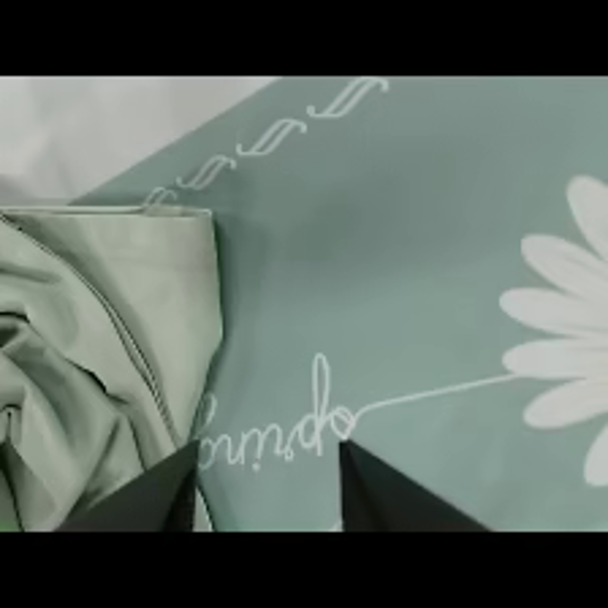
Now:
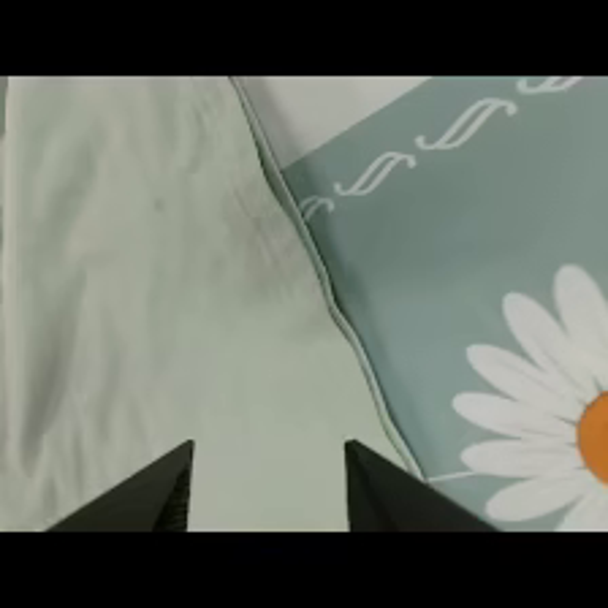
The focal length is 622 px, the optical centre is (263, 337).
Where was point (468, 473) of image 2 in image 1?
[506, 380]
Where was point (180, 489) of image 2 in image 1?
on the gripper
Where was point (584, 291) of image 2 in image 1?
out of view
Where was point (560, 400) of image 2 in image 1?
out of view
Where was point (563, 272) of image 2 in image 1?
out of view
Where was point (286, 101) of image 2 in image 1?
out of view
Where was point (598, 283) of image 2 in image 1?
out of view
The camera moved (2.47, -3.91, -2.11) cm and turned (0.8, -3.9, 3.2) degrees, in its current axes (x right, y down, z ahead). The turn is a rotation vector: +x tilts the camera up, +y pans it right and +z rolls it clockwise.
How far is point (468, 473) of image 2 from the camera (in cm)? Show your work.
Match in image 1: (506, 380)
Lens distortion: small
Without the rotation = (506, 380) rotated by (-0.8, 3.9, -3.2) degrees = (559, 375)
Disparity in y = 375 − 473 = -98 px
Pixels from centre = 375 − 337 = 38 px
Depth = (focal length × move down − pixels from centre × move ahead) ÷ disparity = (622 × (-3.91) − 38 × (-2.11)) ÷ (-98) = (-2432.02 − (-80.18)) ÷ (-98) = -2351.84 ÷ (-98) = 24.0 cm
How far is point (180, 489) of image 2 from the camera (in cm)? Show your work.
Match in image 1: it moves with the camera, so can't triangulate
Estimated depth ≈ 17.3 cm
